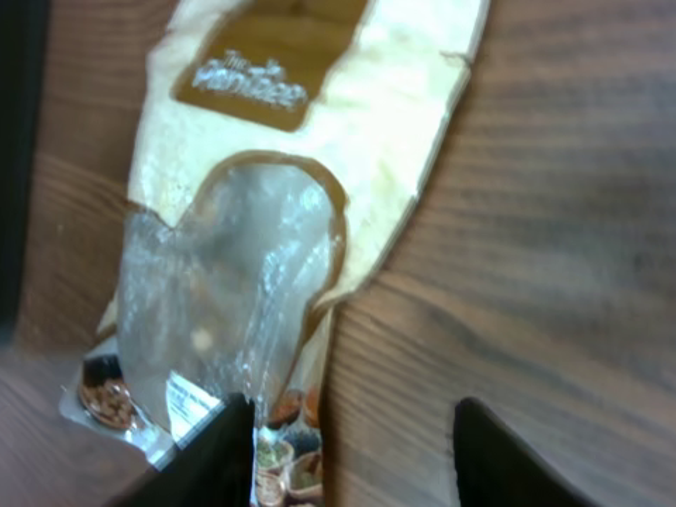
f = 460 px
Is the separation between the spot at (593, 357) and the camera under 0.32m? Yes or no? Yes.
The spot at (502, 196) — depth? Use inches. Roughly 5.8in.
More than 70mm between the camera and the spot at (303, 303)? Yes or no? Yes.
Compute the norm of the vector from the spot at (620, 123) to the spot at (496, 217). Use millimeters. Roughly 45mm.
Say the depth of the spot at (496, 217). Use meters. Roughly 0.148m.
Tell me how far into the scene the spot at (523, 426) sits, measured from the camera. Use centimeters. Roughly 14.4cm.
